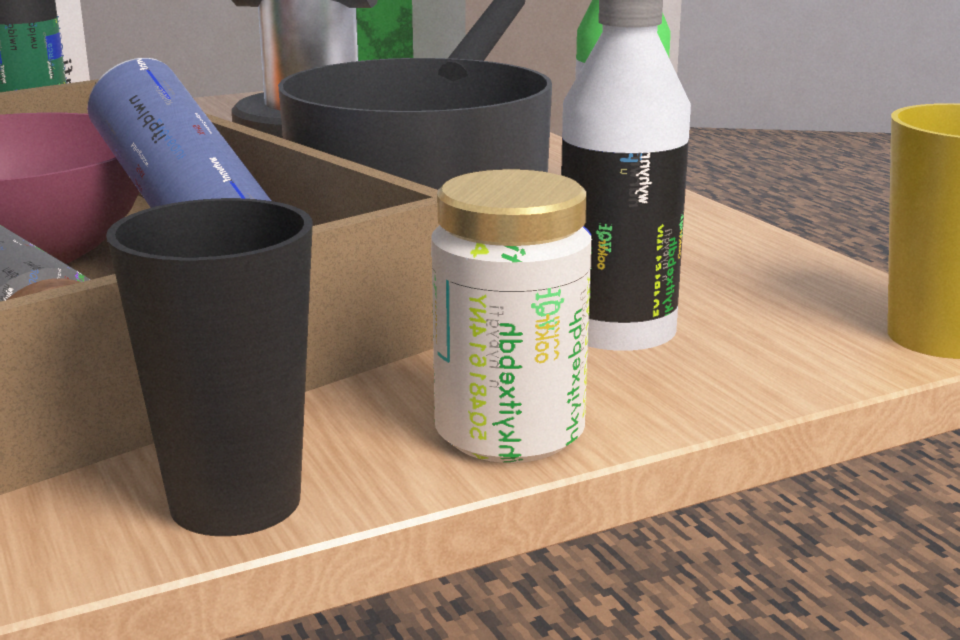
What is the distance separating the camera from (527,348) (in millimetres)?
477

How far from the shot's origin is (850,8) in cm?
364.4

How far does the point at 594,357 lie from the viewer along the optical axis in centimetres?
60.1

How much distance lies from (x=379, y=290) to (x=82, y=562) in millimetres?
198

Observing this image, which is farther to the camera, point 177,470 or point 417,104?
point 417,104

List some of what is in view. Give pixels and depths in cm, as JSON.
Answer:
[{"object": "jar", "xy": [510, 313], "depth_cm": 47.1}, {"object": "cup", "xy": [220, 353], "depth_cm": 41.5}]

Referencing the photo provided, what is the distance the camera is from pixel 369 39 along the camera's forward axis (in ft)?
11.37

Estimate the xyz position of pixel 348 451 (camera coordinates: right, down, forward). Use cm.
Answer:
(-5.5, 5.5, 51.2)

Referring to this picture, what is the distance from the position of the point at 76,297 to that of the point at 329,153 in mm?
255

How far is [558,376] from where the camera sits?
487mm

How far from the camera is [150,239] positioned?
45.1 cm

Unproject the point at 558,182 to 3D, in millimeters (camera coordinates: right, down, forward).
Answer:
(32, -56, 492)

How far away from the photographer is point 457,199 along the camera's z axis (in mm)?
470

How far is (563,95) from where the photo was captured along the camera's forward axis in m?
2.31

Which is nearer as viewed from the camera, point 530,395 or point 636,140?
point 530,395

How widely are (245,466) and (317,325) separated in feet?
0.43

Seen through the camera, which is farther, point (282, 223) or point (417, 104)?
point (417, 104)

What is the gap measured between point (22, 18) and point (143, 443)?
46.2 centimetres
